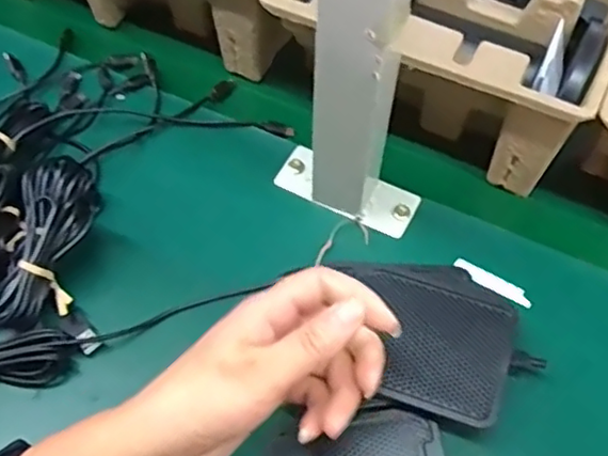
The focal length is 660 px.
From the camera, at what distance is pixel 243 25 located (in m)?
0.476

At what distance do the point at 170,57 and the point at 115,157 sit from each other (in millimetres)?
133

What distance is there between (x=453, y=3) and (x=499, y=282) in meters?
0.199

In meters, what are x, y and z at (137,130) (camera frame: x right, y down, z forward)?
(-0.123, -0.072, 0.493)

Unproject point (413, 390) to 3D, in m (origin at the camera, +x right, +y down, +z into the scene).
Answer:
(0.062, 0.092, 0.371)

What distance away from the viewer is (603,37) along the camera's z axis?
0.419 meters

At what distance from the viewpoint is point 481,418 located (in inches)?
14.22

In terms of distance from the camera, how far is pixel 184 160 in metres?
0.488

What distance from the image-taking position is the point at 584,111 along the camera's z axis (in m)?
0.393

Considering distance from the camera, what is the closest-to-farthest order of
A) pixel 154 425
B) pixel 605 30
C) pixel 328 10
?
1. pixel 154 425
2. pixel 328 10
3. pixel 605 30

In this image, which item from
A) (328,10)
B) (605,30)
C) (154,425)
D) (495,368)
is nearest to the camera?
(154,425)

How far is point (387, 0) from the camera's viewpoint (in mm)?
311

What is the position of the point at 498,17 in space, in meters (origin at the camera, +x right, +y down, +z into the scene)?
(0.138, -0.149, 0.469)

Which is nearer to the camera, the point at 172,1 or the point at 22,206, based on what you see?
the point at 22,206

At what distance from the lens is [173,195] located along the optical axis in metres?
0.479

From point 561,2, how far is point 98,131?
0.337 meters

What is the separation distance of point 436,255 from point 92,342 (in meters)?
0.230

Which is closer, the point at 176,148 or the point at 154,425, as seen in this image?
the point at 154,425

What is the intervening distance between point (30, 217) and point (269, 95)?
215 mm

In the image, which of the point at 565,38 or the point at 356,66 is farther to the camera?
the point at 565,38

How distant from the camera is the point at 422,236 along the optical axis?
45.6cm

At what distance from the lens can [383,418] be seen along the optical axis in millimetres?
383

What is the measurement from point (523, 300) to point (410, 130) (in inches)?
6.34
